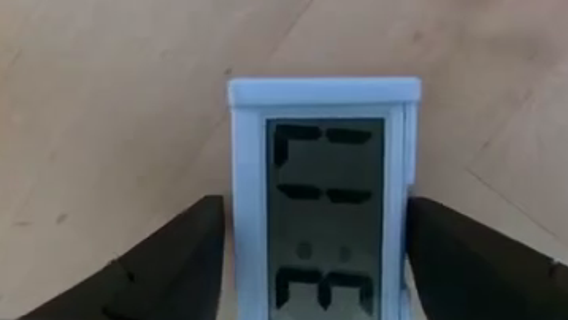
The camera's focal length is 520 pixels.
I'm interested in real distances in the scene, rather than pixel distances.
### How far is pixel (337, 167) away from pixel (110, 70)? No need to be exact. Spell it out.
Five centimetres

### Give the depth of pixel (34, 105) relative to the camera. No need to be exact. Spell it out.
Eleven centimetres

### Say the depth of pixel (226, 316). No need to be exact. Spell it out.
Twelve centimetres

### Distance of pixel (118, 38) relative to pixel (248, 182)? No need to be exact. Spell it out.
Four centimetres

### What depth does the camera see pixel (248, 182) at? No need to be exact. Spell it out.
Ten centimetres

